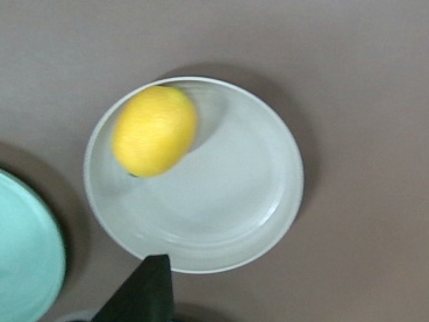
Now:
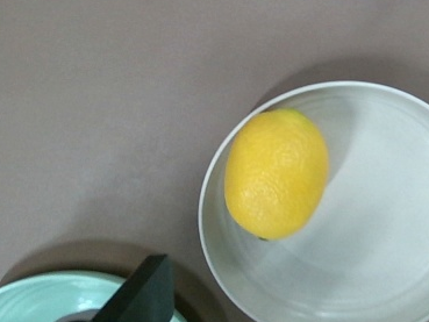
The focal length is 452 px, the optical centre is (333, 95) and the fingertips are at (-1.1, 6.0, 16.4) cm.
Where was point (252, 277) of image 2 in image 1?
[118, 202]
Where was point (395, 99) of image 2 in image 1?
[258, 106]
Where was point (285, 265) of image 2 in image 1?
[145, 200]
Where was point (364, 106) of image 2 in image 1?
[235, 103]
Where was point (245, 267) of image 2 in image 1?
[114, 193]
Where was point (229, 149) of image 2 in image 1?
[125, 104]
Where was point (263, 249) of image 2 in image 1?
[131, 183]
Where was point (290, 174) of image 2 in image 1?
[160, 133]
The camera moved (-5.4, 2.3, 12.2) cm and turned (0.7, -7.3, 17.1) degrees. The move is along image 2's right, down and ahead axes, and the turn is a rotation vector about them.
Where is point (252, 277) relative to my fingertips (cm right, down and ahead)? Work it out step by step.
In image 1: (118, 202)
Lens distortion: small, but there's too little parallax to triangulate reliably
Depth ≈ 33.5 cm
Right of the camera = (x − centre x) × depth / focal length = (252 − 333) × 33.5 / 452 = -6.0 cm
Down from the camera = (y − centre y) × depth / focal length = (277 − 95) × 33.5 / 452 = 13.5 cm
From the fingertips = (right, down, depth) − fingertips = (-6.0, 13.5, 33.5) − (-1.1, 6.0, 16.4) = (-4.9, 7.5, 17.1) cm
If I closed now, would that point be between the fingertips? no
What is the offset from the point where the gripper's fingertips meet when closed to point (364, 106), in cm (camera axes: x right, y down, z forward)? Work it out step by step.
In image 1: (235, 103)
Lens distortion: small
With the camera's turn undone = (235, 103) rotated by (-0.7, 7.3, -17.1) degrees = (300, 128)
Parallax in x = 300 − 364 = -64 px
Pixels from centre = 300 − 333 = -33 px
Depth = (focal length × move right − pixels from centre × move ahead) / parallax = (452 × (-5.4) − (-33) × 12.2) / (-64) = (-2440.8 − (-402.6)) / (-64) = -2038.2 / (-64) = 31.8 cm
Right of the camera = (x − centre x) × depth / focal length = (364 − 333) × 31.8 / 452 = 2.2 cm
Down from the camera = (y − centre y) × depth / focal length = (106 − 95) × 31.8 / 452 = 0.8 cm
From the fingertips = (right, down, depth) − fingertips = (2.2, 0.8, 31.8) − (-1.1, 6.0, 16.4) = (3.3, -5.2, 15.4) cm
If I closed now, would that point be between the fingertips? no
